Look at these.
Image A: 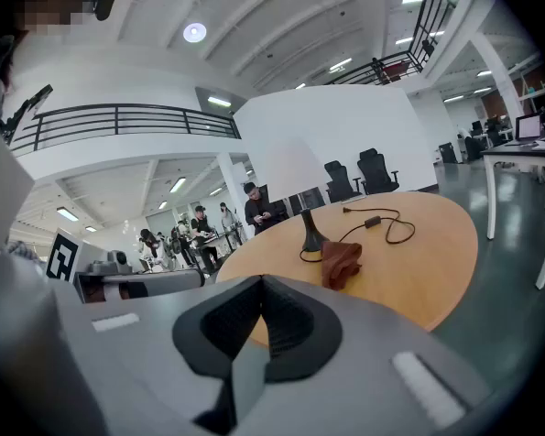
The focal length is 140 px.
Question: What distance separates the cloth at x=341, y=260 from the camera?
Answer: 26.1 cm, roughly.

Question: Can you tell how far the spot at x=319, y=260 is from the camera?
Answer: About 35.8 cm.

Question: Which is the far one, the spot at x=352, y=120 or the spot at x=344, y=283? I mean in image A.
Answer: It's the spot at x=352, y=120.

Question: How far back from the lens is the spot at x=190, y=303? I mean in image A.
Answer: Close to 6.1 cm.

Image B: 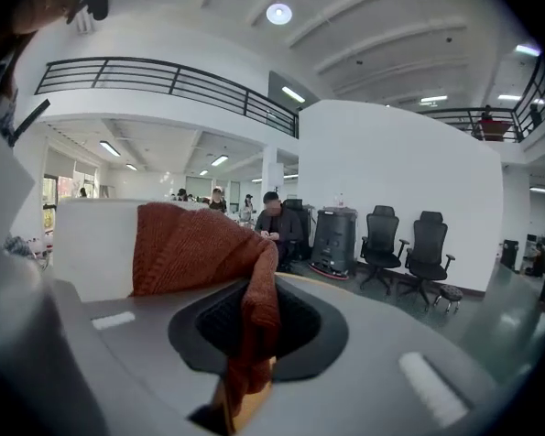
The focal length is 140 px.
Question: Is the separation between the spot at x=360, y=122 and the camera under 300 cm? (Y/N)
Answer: Y

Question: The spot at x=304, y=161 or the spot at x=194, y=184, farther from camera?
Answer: Farther: the spot at x=194, y=184

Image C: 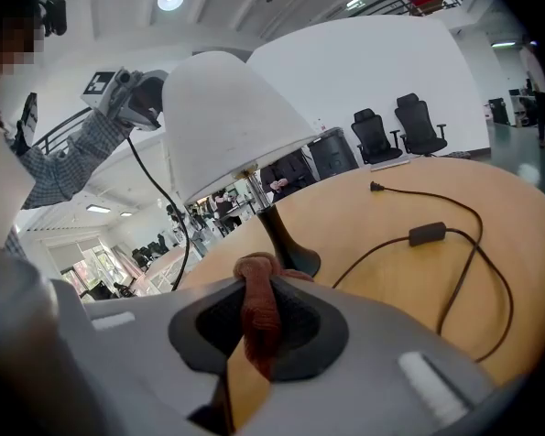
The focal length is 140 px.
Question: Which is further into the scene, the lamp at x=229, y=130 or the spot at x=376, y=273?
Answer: Probably the spot at x=376, y=273.

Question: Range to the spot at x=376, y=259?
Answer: The camera is 17.0 cm from the spot at x=376, y=259.

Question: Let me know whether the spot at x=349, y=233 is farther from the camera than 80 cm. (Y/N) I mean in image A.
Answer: N

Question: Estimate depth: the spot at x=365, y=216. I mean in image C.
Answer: The depth is 26.7 cm.

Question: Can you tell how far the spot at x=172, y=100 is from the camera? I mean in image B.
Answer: About 143.3 cm from the camera.

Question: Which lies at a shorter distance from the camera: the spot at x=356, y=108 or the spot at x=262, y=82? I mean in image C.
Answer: It looks like the spot at x=262, y=82 is nearer.

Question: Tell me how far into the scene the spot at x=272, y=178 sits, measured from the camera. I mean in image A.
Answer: It's roughly 39.5 cm from the lens.

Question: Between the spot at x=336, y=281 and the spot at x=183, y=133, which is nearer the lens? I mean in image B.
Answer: Closer: the spot at x=336, y=281

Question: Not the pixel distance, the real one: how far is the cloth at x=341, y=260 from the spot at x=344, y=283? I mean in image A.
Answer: About 4.5 cm apart.

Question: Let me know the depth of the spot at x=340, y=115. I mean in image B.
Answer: It's roughly 213.9 cm from the lens.

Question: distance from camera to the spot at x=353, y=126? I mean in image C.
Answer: Estimated at 166.9 cm.

